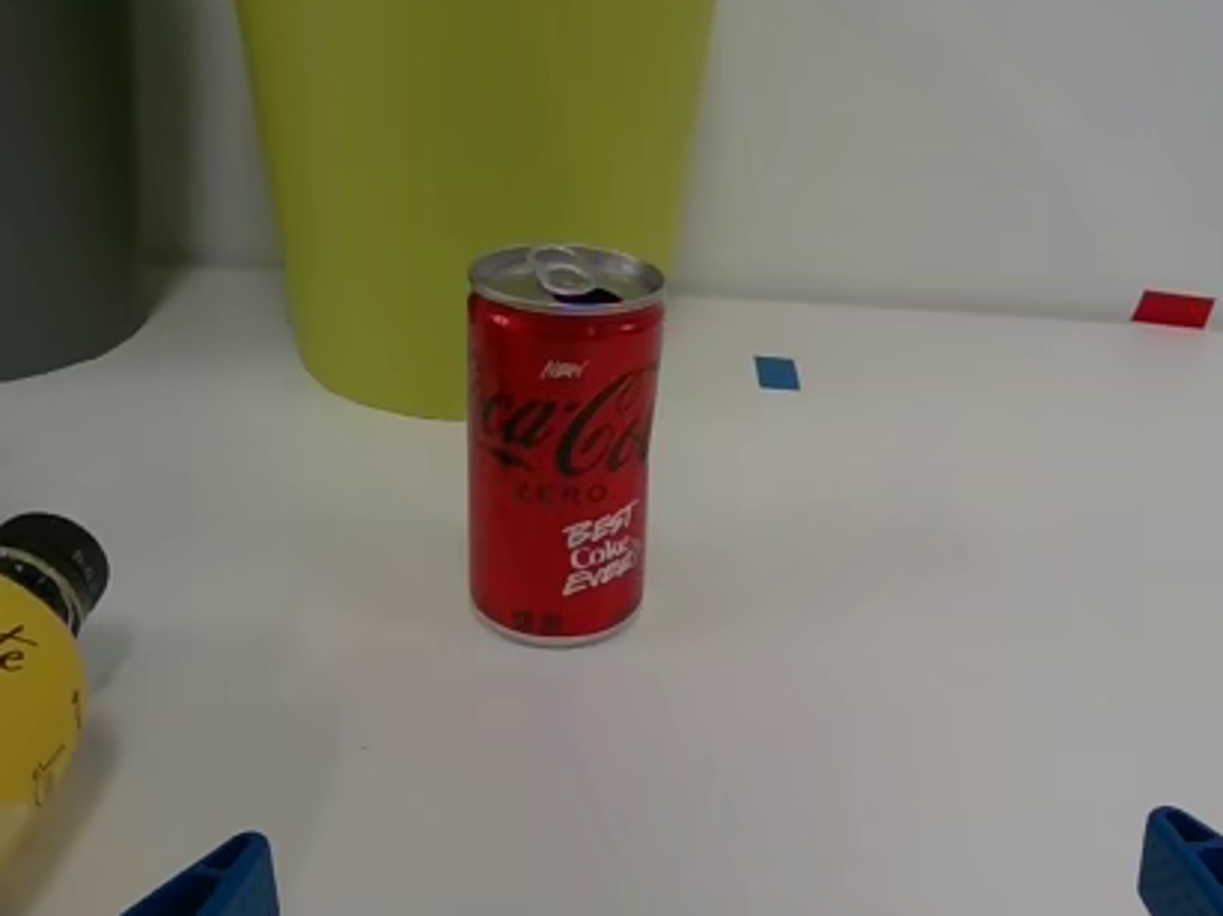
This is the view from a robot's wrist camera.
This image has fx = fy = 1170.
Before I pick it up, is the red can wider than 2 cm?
Yep
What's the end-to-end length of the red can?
11.2 cm
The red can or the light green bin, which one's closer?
The red can
